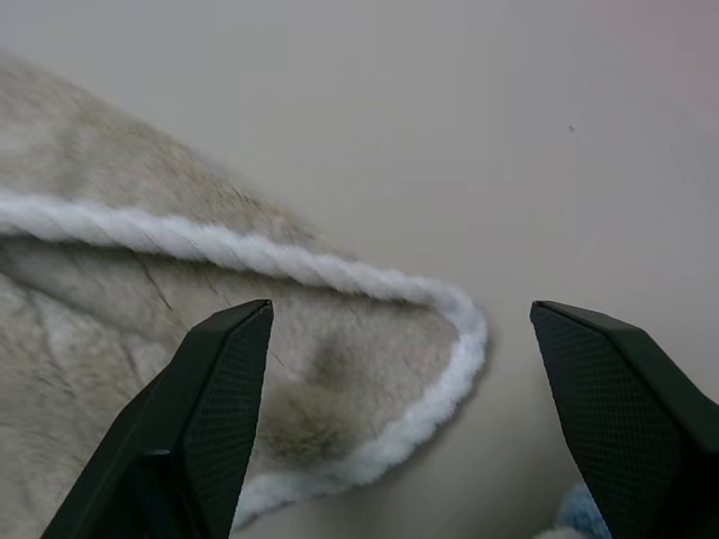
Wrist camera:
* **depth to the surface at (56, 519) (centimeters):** 5
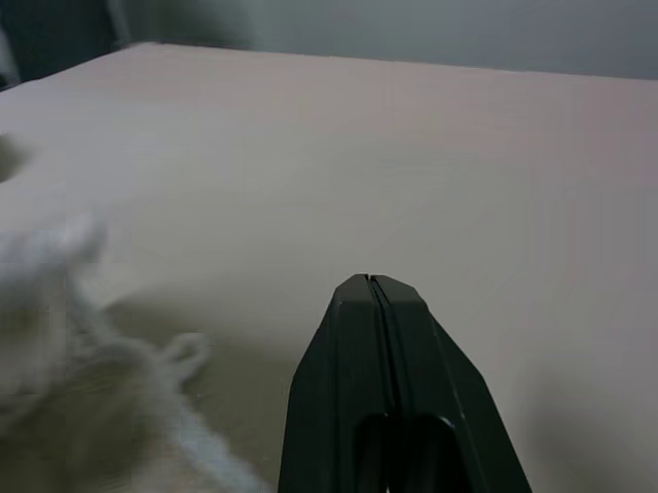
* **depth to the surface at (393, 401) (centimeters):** 6
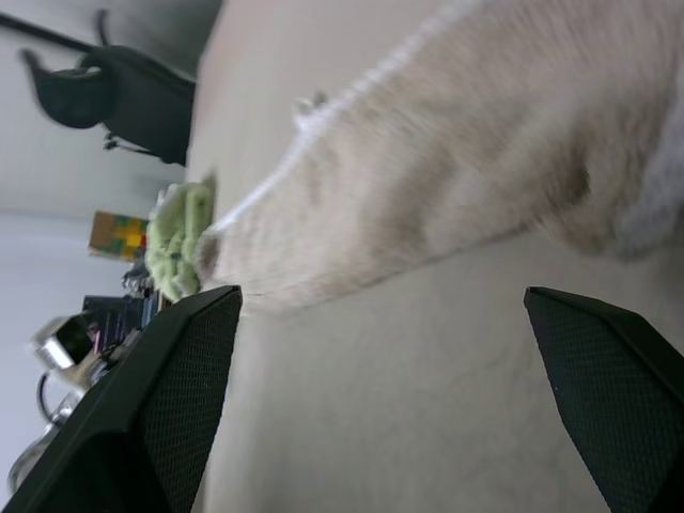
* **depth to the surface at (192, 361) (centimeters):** 7
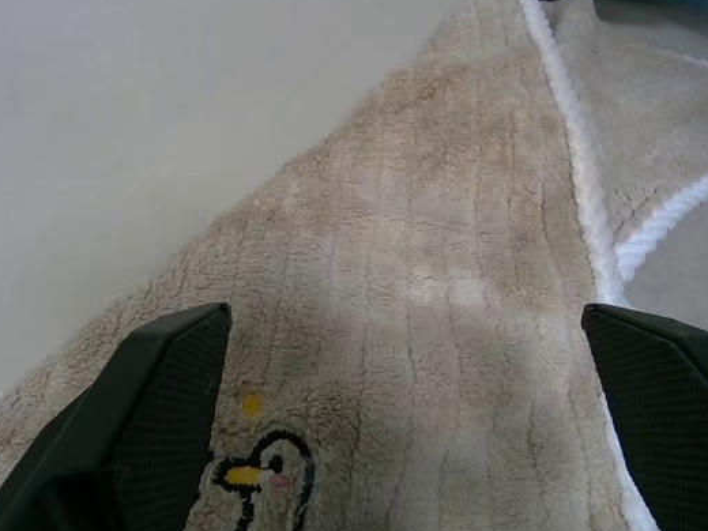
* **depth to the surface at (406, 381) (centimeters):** 13
